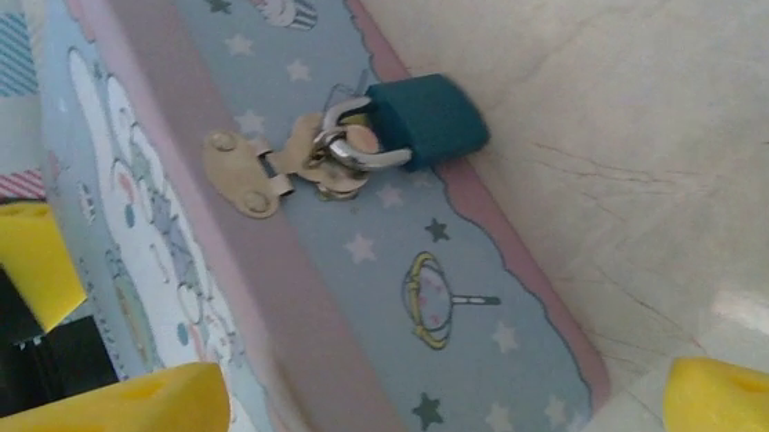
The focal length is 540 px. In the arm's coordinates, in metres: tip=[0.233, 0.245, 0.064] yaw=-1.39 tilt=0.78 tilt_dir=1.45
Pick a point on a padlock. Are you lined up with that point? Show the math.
Padlock: pixel (424, 122)
Going straight down, the gripper lands at: (599, 286)
Error right in the image ≈ -0.039 m
Error up in the image ≈ 0.040 m
Image right, in the arm's axes = (cos(yaw), sin(yaw)) = (cos(-1.39), sin(-1.39)) = (0.180, -0.984)
Image up, in the arm's axes = (-sin(yaw), cos(yaw)) = (0.984, 0.180)
Move = error right * image right + error up * image up = -0.039 * (0.180, -0.984) + 0.040 * (0.984, 0.180) = (0.032, 0.046) m
Target = tip + move = (0.233, 0.245) + (0.032, 0.046) = (0.265, 0.291) m
Length of the move = sqrt(0.032^2 + 0.046^2) = 0.056 m
Lined up (within 0.02 m)? 0.056 >= 0.02, so no
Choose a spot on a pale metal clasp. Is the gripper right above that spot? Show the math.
Pale metal clasp: pixel (256, 174)
Going straight down, the gripper lands at: (599, 286)
Error right in the image ≈ -0.047 m
Error up in the image ≈ 0.032 m
Image right, in the arm's axes = (cos(yaw), sin(yaw)) = (cos(-1.39), sin(-1.39)) = (0.180, -0.984)
Image up, in the arm's axes = (-sin(yaw), cos(yaw)) = (0.984, 0.180)
Move = error right * image right + error up * image up = -0.047 * (0.180, -0.984) + 0.032 * (0.984, 0.180) = (0.023, 0.052) m
Target = tip + move = (0.233, 0.245) + (0.023, 0.052) = (0.256, 0.297) m
Length of the move = sqrt(0.023^2 + 0.052^2) = 0.057 m
Lined up (within 0.02 m)? 0.057 >= 0.02, so no
